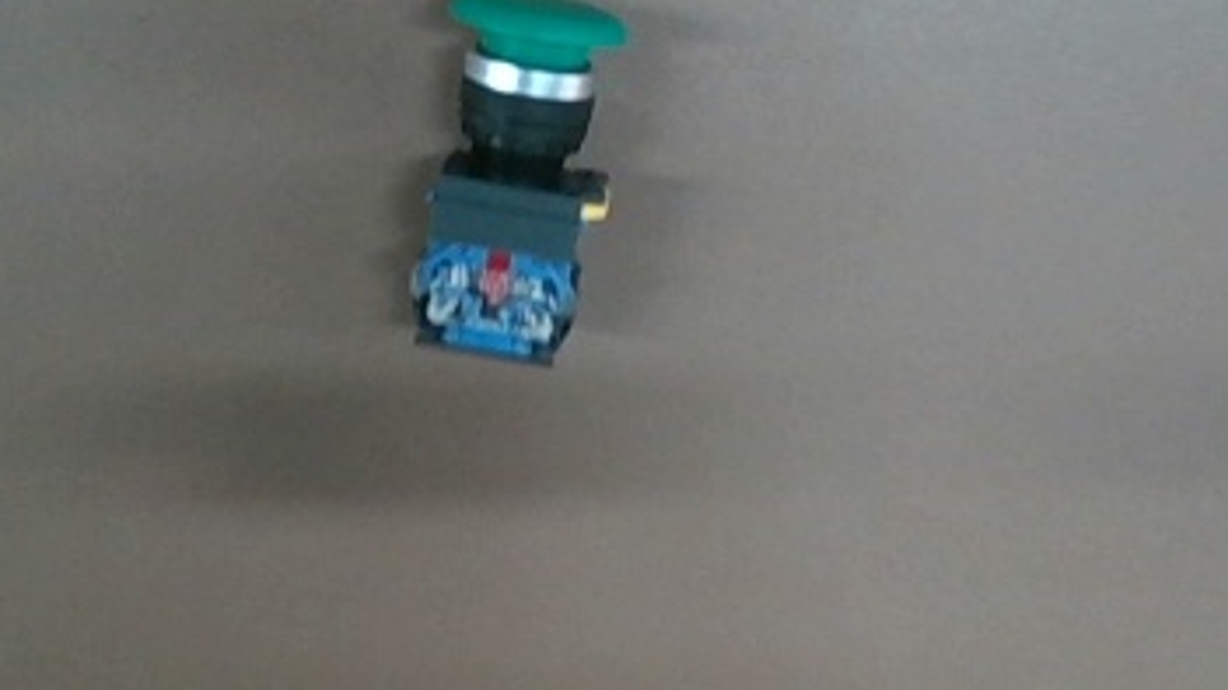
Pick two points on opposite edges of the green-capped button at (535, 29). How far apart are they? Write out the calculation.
Physical size ~ 3.6 cm
Edge pixels: (453, 16), (626, 45)
Size in pixels = sqrt((626 - 453)**2 + (45 - 16)**2) = 175 px
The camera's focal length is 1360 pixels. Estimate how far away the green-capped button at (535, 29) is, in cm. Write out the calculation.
Distance from the camera = focal length * physical size / size in pixels = 1360 * 3.6 / 175 = 28.0 cm
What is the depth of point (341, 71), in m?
0.31
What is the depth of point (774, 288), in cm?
32.8
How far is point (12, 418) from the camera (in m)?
0.34
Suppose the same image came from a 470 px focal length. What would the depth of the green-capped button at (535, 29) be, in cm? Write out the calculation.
Distance from the camera = focal length * physical size / size in pixels = 470 * 3.6 / 175 = 9.7 cm
